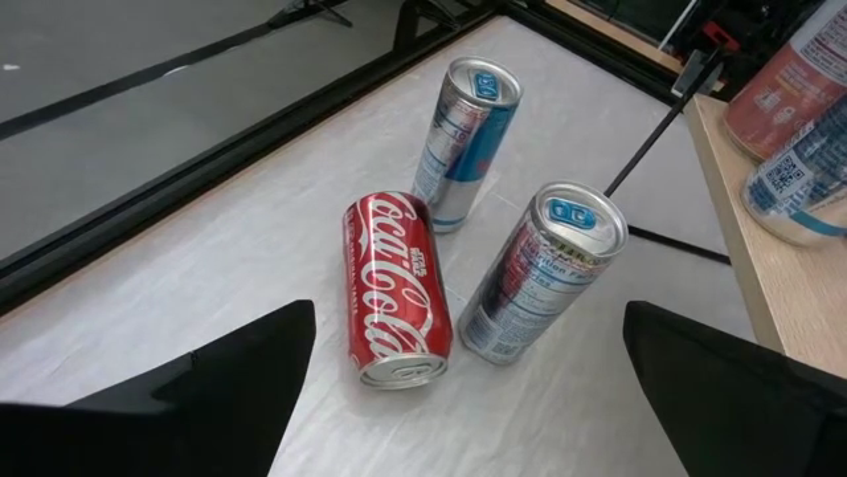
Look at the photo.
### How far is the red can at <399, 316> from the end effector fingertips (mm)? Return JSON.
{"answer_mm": 135}

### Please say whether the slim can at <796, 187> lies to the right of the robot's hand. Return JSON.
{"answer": true}

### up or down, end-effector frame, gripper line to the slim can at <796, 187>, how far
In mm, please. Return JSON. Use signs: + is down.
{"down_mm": -9}

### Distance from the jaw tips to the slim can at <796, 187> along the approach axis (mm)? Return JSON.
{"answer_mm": 111}

